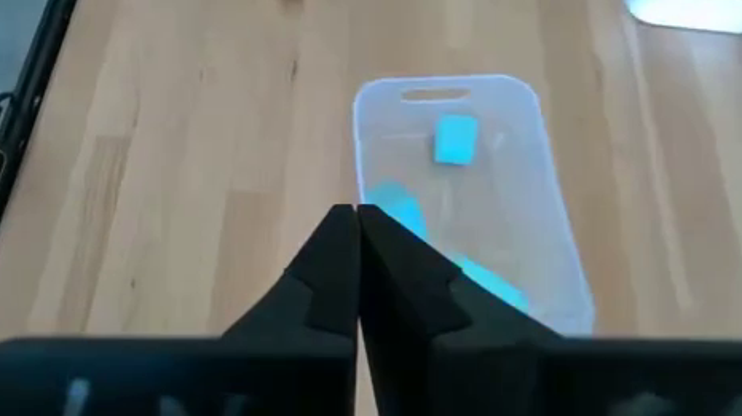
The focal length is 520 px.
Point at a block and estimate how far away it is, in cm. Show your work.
Location: (455, 136)
Opposite edges: (456, 115), (456, 164)
Apparent size = 164 - 115 = 49 px
True size: about 4.2 cm
Distance from the camera = focal length * true size / apparent size = 520 * 4.2 / 49 = 44.6 cm
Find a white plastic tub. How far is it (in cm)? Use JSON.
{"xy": [492, 203], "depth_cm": 44.0}
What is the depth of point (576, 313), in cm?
39.7
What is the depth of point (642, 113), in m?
0.474
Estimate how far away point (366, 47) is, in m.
0.509
